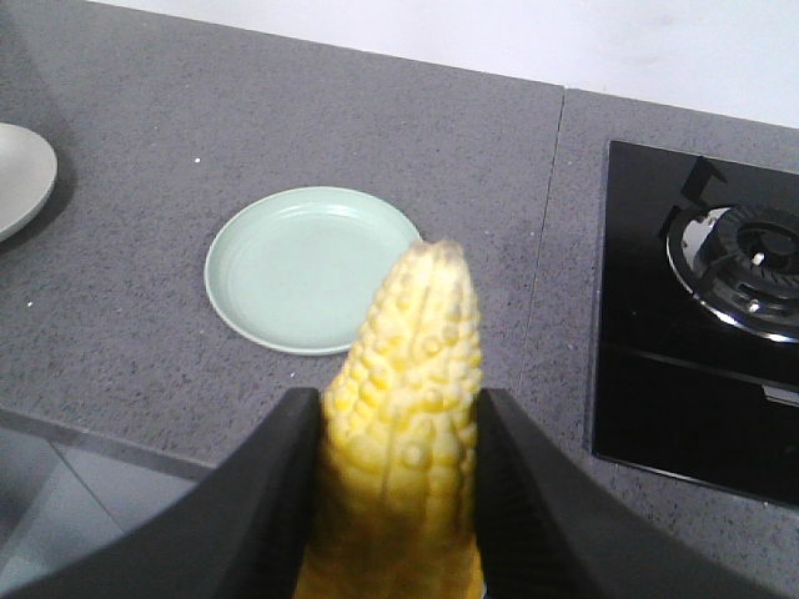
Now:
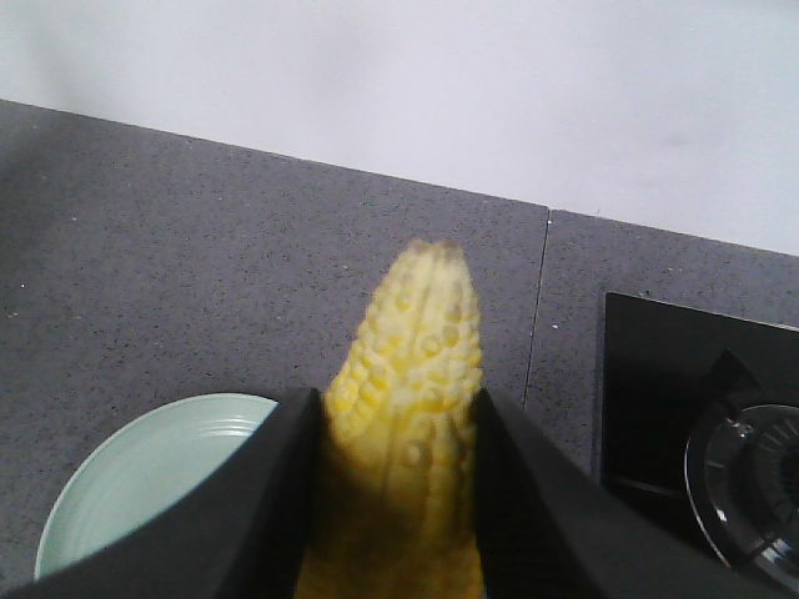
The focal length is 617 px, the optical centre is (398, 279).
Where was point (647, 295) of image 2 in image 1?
[643, 142]
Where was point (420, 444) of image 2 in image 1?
moved
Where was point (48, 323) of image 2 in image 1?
[180, 151]
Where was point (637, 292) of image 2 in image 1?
[636, 141]
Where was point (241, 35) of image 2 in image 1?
out of view
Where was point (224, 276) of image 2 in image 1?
[309, 126]
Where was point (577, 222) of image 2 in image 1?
[587, 97]
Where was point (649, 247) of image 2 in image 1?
[645, 114]
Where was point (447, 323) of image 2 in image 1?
moved
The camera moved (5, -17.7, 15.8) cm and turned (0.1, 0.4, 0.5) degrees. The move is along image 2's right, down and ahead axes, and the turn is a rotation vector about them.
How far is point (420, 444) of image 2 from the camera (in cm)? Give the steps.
Same point in image 1: it moved, so can't triangulate
Depth by eye ≈ 10.1 cm
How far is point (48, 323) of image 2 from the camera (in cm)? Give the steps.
Same point in image 1: (180, 151)
Lens distortion: small
Without the rotation = (180, 151) rotated by (-0.1, -0.4, -0.5) degrees = (174, 154)
Disparity in y = 154 − 323 = -169 px
Pixels from centre = 154 − 279 = -125 px
Depth = (focal length × move down − pixels from centre × move ahead) / disparity = (617 × (-17.7) − (-125) × 15.8) / (-169) = (-10920.9 − (-1975)) / (-169) = -8945.9 / (-169) = 52.9 cm
